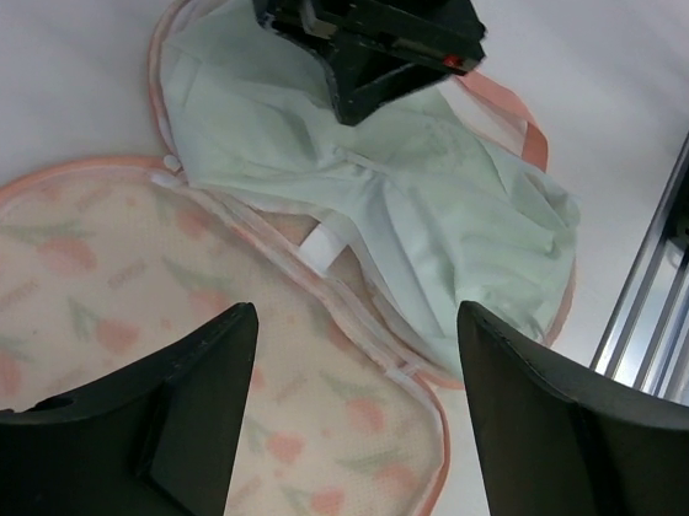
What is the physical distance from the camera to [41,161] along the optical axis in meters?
0.267

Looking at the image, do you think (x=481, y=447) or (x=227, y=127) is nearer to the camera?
(x=481, y=447)

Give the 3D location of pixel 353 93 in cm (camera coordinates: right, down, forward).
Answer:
(0.5, -8.3, 24.3)

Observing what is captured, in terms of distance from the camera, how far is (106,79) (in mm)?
281

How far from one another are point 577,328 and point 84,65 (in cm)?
38.3

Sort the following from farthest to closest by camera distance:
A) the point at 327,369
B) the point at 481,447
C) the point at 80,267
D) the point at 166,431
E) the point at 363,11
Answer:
the point at 327,369 → the point at 80,267 → the point at 363,11 → the point at 481,447 → the point at 166,431

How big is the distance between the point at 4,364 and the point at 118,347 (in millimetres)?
55

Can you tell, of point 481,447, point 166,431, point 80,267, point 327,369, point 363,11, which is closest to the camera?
point 166,431

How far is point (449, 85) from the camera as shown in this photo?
1.161 ft

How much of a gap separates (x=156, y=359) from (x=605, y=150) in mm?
410

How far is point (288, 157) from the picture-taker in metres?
0.290

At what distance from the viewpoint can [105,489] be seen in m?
0.065

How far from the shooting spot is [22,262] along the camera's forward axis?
0.260m

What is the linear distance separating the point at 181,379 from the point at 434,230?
221mm

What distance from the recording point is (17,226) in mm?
261

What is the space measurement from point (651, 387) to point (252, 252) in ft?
1.112

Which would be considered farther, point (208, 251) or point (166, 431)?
point (208, 251)

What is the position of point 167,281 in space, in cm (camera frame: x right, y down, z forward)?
(-10.3, 1.4, 28.2)

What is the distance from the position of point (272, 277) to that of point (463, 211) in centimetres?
12.5

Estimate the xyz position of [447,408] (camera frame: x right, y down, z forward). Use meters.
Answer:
(0.070, 0.103, 0.328)

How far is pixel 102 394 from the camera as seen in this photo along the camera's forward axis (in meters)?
0.080

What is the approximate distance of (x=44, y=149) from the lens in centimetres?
26.8

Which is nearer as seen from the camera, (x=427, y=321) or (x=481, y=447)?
(x=481, y=447)
